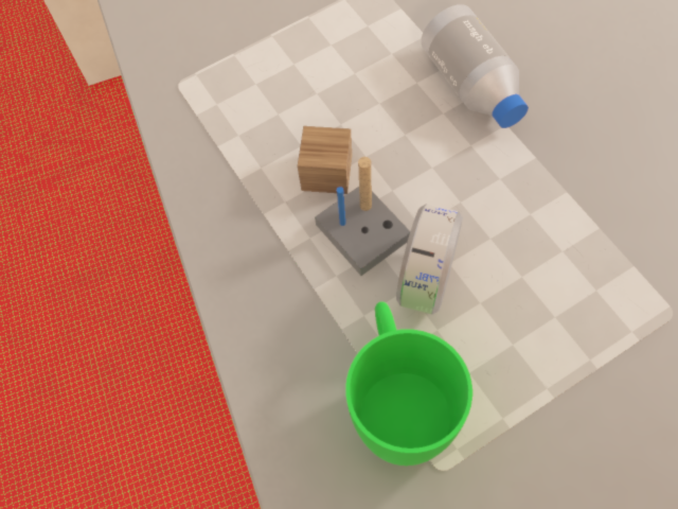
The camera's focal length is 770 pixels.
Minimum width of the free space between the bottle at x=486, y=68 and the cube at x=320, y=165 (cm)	11.0
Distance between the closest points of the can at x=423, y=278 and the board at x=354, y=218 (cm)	0.8
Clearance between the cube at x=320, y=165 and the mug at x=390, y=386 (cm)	13.0
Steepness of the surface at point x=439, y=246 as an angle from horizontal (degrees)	11
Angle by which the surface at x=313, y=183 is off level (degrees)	90
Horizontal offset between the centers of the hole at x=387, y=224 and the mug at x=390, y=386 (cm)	16.5
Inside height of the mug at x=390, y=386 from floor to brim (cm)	7.7
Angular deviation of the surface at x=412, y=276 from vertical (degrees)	42
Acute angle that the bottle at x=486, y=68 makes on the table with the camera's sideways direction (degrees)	63
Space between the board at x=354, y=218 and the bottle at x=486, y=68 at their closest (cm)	12.2
